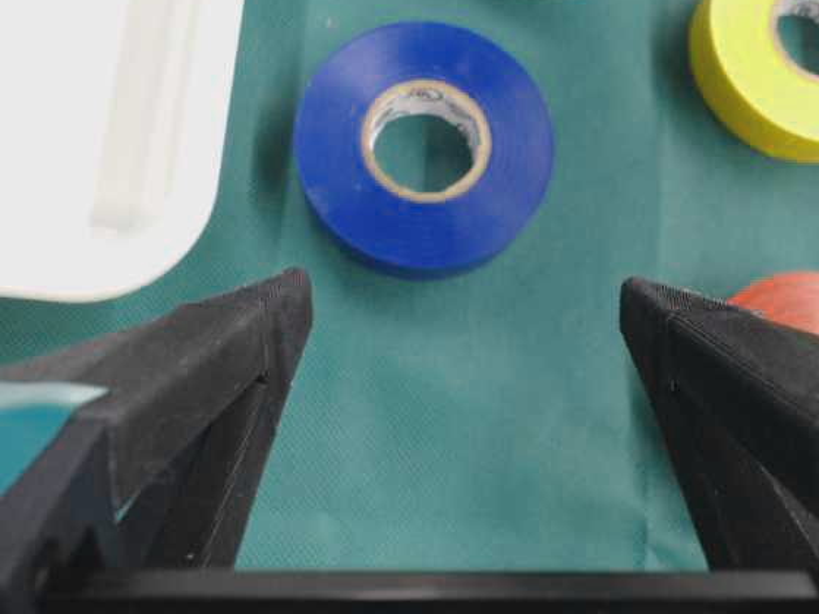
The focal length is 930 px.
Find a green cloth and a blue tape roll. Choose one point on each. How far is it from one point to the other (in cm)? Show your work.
Green cloth: at (471, 427), depth ≈ 26.6 cm
Blue tape roll: at (399, 71), depth ≈ 27.0 cm
Offset across the image ≈ 10.4 cm
Depth offset = 27.0 - 26.6 = 0.4 cm
Distance = √(offset across the image² + depth offset²) = √(10.4² + 0.4²) = 10.4 cm
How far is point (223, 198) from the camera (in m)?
0.272
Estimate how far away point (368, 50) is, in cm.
27.0
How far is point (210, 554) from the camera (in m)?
0.124
